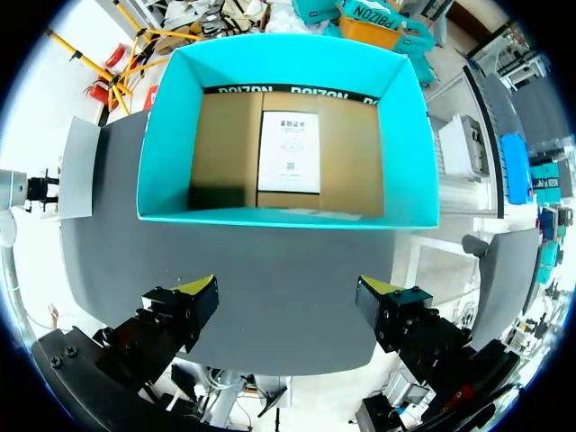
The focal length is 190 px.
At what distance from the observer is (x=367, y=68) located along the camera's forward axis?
24.1 cm

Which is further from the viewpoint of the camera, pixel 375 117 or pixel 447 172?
pixel 447 172

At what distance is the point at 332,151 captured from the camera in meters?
0.342

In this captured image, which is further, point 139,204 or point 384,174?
point 384,174

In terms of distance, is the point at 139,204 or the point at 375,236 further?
the point at 375,236

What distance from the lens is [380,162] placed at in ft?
1.118

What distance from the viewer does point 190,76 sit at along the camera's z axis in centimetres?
25.2

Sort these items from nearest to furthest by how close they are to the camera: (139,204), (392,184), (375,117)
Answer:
(139,204)
(392,184)
(375,117)

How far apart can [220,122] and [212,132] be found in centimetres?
2.6

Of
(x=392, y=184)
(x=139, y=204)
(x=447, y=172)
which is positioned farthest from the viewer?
(x=447, y=172)

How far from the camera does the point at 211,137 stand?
33.9cm

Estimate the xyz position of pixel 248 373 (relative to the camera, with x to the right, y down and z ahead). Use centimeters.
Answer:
(-10.4, 41.7, 35.4)

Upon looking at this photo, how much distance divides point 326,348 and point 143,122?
0.717 metres

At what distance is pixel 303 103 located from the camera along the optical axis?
0.341 metres

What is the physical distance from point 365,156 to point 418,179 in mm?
133

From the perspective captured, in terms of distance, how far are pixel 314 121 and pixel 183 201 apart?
295mm

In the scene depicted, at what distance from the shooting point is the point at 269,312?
0.351m

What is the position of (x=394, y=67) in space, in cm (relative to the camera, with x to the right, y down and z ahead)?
(18.5, -25.6, 21.8)

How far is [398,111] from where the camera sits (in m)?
0.264

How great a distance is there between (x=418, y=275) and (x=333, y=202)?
3.581 feet

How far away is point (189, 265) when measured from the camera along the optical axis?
0.347 metres

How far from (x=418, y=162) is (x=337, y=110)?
19.8 cm

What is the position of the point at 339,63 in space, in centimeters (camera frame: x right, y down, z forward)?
(8.7, -25.7, 24.2)
